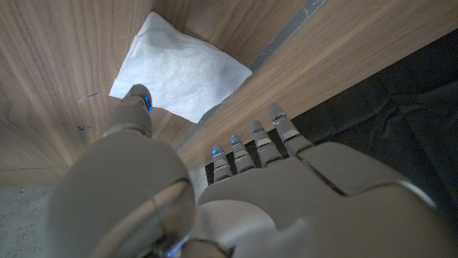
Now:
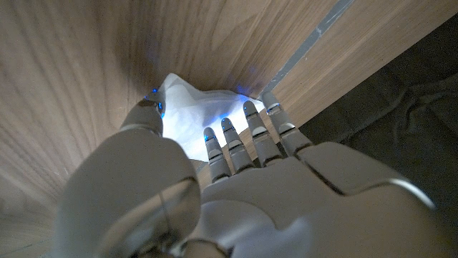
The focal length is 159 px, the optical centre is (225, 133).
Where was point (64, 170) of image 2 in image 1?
[67, 89]
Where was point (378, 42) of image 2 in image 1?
[367, 43]
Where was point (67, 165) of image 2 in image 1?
[71, 84]
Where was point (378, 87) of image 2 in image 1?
[368, 94]
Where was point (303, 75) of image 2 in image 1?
[292, 57]
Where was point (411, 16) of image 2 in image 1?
[399, 23]
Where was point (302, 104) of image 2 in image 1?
[292, 91]
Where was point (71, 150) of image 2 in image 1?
[76, 69]
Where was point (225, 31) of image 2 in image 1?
out of view
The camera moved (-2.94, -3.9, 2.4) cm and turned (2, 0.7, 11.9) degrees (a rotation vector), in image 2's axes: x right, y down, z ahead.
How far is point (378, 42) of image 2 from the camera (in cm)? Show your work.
Match in image 1: (367, 43)
Lens distortion: small, but non-square pixels can throw off triangulation
Estimated depth ≈ 20.5 cm
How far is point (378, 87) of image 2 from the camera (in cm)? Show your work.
Match in image 1: (368, 94)
Lens distortion: small
Without the rotation = (368, 94) rotated by (-2, -0.7, -11.9) degrees = (353, 72)
Shift in x = 353 - 378 = -25 px
Pixels from centre = 353 - 225 = 128 px
Depth = (focal length * move right - pixels from centre * move ahead) / shift = (159 * (-2.94) - 128 * 2.4) / (-25) = (-467.46 - 307.2) / (-25) = -774.66 / (-25) = 31.0 cm
